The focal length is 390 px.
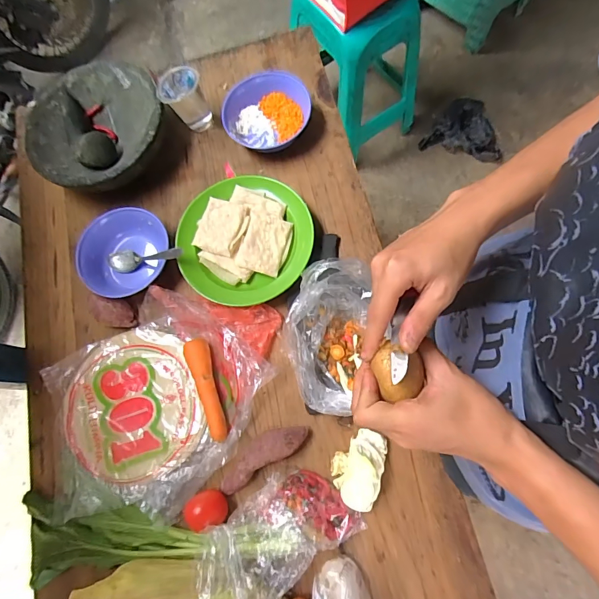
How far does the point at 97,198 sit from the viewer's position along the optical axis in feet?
2.539

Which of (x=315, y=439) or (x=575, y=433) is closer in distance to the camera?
(x=575, y=433)

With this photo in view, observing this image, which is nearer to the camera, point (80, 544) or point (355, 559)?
point (355, 559)

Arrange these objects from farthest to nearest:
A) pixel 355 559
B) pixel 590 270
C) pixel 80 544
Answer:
pixel 80 544, pixel 355 559, pixel 590 270

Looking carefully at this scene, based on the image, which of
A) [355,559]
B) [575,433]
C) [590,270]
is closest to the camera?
[575,433]

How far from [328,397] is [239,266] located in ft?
0.809

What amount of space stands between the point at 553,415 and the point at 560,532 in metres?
0.082

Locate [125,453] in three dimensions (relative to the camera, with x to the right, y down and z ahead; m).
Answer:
(-0.257, 0.228, 0.581)

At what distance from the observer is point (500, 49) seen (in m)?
1.986

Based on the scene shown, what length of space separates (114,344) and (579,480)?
623 mm

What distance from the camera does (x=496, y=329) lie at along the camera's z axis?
15.09 inches

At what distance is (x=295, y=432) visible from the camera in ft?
1.775

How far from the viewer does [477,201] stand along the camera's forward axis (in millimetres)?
333

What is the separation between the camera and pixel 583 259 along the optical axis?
252 mm

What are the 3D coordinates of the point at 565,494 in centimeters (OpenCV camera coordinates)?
(19.2, 14.0, 28.3)

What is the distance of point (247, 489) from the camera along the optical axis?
0.543 meters

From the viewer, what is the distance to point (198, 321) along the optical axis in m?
0.616

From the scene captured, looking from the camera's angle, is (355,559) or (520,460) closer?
(520,460)

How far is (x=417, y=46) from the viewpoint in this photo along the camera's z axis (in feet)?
4.237

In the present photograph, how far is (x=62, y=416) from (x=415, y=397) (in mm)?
570

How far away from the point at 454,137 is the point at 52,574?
1841mm

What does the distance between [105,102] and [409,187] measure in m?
1.290

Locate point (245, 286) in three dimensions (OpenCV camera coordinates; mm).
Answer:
(-86, -21, 625)
